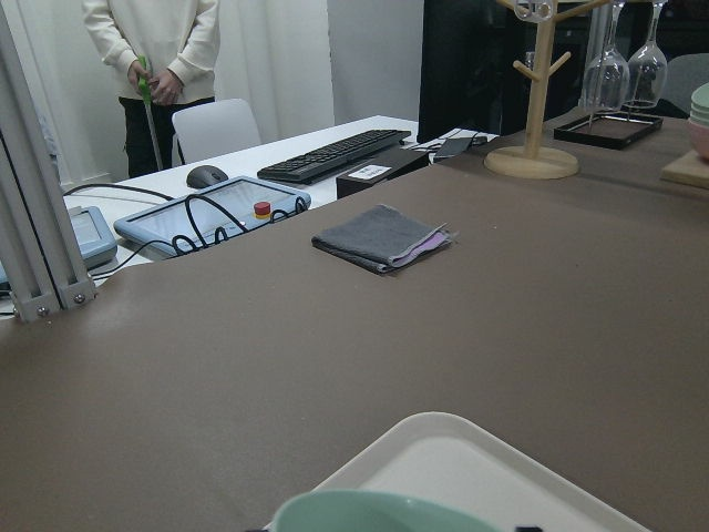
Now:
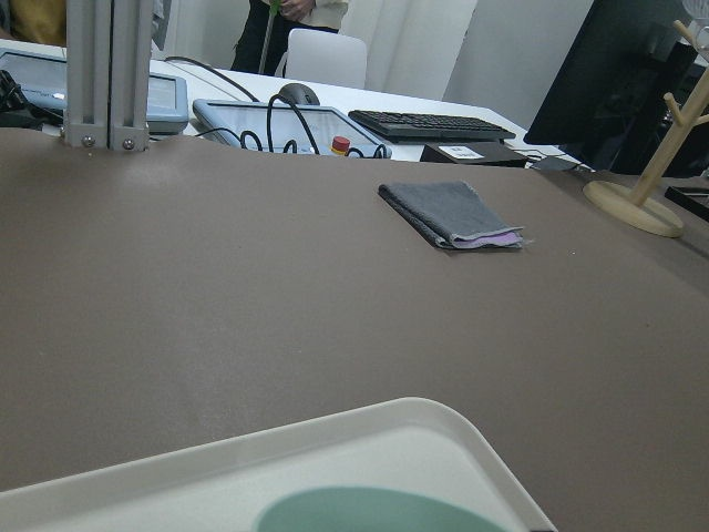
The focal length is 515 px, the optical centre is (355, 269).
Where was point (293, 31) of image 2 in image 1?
[174, 116]
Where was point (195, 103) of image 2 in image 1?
[116, 225]
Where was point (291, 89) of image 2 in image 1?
[197, 173]
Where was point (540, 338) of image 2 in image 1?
[494, 316]
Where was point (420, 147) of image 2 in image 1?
[333, 180]
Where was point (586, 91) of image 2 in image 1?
[452, 79]
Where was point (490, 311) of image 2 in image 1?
[445, 311]
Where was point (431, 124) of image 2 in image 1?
[334, 154]
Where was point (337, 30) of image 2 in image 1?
[213, 98]
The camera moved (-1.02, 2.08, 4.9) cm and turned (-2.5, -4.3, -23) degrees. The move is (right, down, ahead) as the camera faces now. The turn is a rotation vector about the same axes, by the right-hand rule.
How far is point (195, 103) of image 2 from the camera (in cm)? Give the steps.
Match in image 1: (116, 225)
Lens distortion: small
Corrected for the turn = (116, 225) rotated by (2.5, 4.3, 23) degrees = (198, 124)
Shift in y = 124 - 103 = 21 px
Pixels from centre = 124 - 269 = -145 px
Depth = (focal length * move down - pixels from centre * move ahead) / shift = (515 * 2.08 - (-145) * 4.9) / 21 = (1071.2 - (-710.5)) / 21 = 1781.7 / 21 = 84.8 cm
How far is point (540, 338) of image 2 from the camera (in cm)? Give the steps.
Match in image 1: (494, 316)
Lens distortion: small
Corrected for the turn = (494, 316) rotated by (2.5, 4.3, 23) degrees = (509, 354)
Shift in x = 509 - 540 = -31 px
Pixels from centre = 509 - 355 = 154 px
Depth = (focal length * move right - pixels from centre * move ahead) / shift = (515 * (-1.02) - 154 * 4.9) / (-31) = (-525.3 - 754.6) / (-31) = -1279.9 / (-31) = 41.3 cm
